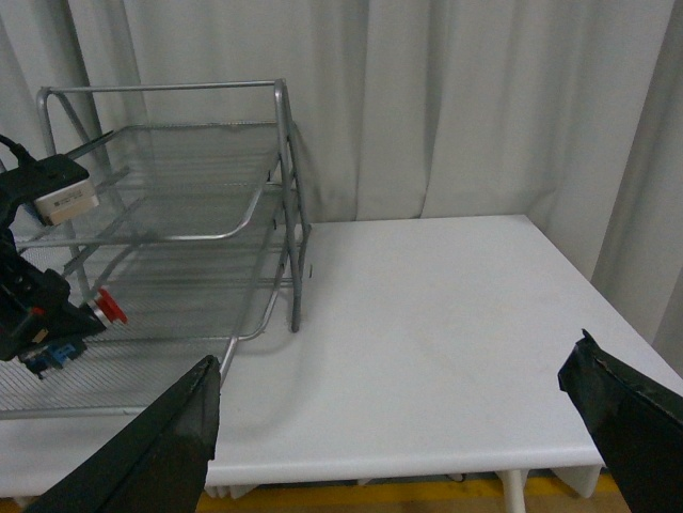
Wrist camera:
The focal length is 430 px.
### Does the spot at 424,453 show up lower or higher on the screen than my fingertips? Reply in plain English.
In the 2D image, the spot at 424,453 appears lower than the fingertips.

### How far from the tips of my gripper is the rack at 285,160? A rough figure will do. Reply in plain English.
It's 0.41 meters.

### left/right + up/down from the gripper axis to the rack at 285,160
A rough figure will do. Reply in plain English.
It's 0.07 meters to the left and 0.07 meters down in the gripper's frame.

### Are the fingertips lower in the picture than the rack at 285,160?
Yes.

